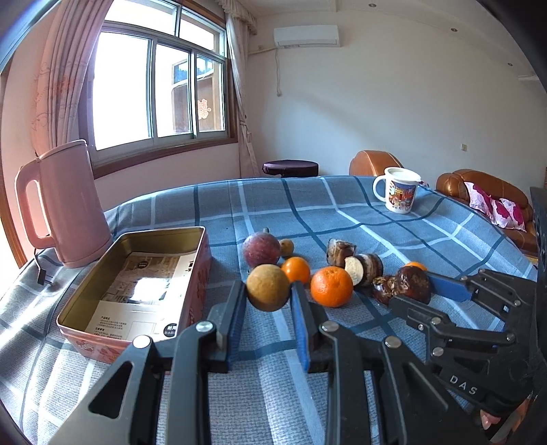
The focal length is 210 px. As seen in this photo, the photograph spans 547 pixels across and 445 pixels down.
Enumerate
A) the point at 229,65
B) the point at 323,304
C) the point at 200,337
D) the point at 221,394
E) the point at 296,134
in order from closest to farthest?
1. the point at 200,337
2. the point at 221,394
3. the point at 323,304
4. the point at 229,65
5. the point at 296,134

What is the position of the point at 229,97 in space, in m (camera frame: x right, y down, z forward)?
(-0.429, -1.540, 1.974)

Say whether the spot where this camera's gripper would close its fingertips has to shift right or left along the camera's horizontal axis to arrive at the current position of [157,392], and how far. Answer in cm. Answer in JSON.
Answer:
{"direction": "left", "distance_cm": 3.9}

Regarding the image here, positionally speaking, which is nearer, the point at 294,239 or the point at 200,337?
the point at 200,337

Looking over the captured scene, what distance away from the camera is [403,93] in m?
1.65

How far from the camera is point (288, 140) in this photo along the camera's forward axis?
240.2 centimetres

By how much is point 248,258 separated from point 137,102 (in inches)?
58.72

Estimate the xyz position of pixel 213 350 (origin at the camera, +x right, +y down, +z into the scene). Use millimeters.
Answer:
(-21, 44, 69)

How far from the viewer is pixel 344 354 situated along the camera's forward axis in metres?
0.06

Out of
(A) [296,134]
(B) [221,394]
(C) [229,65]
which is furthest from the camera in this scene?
(A) [296,134]

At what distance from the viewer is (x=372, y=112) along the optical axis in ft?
6.29

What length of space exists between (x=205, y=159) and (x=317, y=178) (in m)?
1.54

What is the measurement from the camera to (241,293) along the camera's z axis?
107 millimetres

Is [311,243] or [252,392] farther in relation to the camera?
[311,243]

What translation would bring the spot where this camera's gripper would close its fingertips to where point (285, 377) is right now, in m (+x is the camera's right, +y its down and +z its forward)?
(0.014, 0.079, 0.007)

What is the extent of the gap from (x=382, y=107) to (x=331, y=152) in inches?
35.16

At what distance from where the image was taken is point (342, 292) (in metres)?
0.20

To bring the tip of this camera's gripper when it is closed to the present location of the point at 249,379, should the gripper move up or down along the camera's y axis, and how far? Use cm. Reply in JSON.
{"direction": "down", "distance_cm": 8.3}

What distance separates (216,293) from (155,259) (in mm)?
131

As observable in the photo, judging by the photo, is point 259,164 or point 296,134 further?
point 259,164

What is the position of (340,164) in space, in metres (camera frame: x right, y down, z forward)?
(0.887, -0.845, 2.345)

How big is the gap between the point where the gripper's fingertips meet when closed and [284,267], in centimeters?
11.0

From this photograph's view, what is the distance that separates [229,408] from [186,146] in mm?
1729

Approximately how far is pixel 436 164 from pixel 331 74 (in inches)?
66.96

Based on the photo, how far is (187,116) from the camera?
1577mm

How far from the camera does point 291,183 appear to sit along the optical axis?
1.582 ft

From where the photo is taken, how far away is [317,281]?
210 mm
